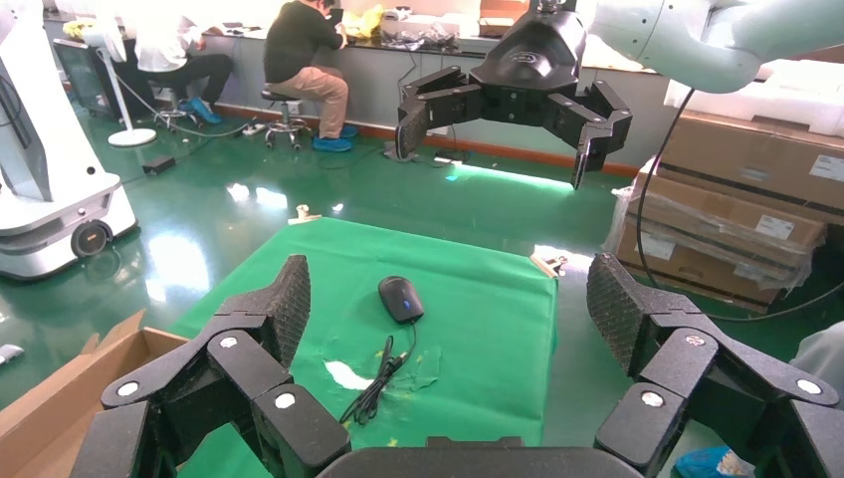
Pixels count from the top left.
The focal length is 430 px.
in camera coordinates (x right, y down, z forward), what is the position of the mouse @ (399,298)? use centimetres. (-4.0, 9.1, 73.4)
